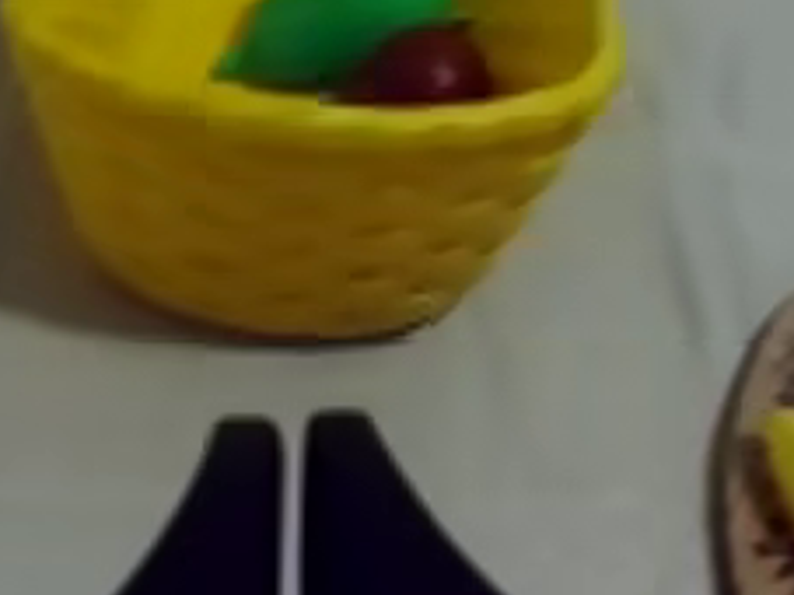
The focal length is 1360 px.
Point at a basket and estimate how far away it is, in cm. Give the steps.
Pixel: (299, 218)
Endpoints: (8, 36), (617, 36)
Span in pixels = 617 − 8 = 609 px
Real span ≈ 17.5 cm
Distance = focal length × real span / span in pixels = 1360 × 17.5 / 609 = 39.1 cm
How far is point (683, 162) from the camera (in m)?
0.51
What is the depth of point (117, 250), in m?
0.42
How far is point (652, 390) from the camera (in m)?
0.42
